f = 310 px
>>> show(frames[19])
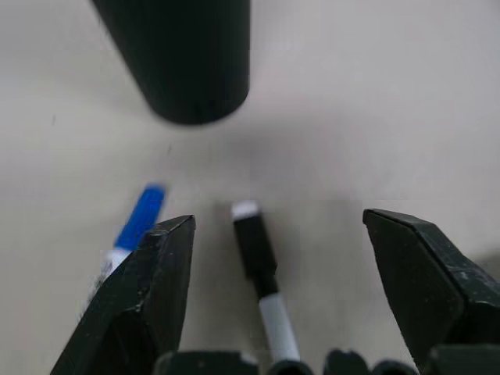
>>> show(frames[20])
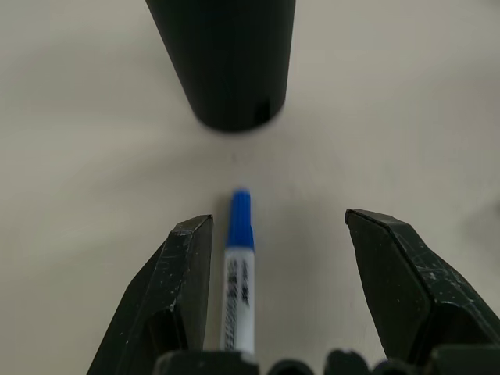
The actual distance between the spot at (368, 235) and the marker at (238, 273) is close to 4.9 cm.
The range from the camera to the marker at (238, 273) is 11.3 cm.
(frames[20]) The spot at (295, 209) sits 13.3 cm from the camera.
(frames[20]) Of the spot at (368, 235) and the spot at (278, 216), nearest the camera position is the spot at (368, 235).
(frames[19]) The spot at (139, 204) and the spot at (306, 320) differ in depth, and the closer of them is the spot at (306, 320).
